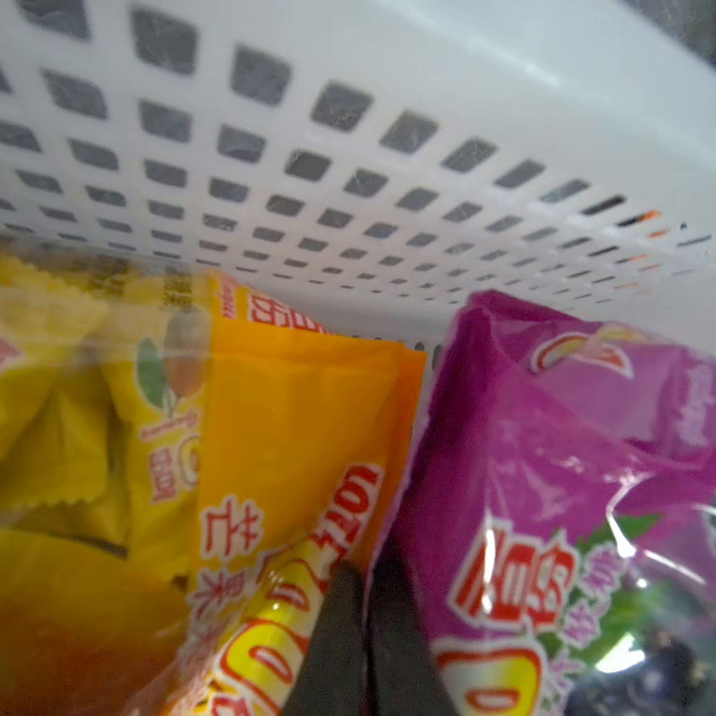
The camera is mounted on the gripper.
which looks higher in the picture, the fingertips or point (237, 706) The fingertips are higher in the picture.
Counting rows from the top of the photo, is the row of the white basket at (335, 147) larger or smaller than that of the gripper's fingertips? The row number is smaller for the white basket at (335, 147).
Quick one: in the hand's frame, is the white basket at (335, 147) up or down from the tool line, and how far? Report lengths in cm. In the gripper's own frame, the vertical correction needed to align with the white basket at (335, 147) is 9 cm up.
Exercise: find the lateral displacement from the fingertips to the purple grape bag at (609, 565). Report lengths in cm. I'd say 5 cm to the right.
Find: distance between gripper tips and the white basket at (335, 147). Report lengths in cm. The fingertips are 9 cm from the white basket at (335, 147).
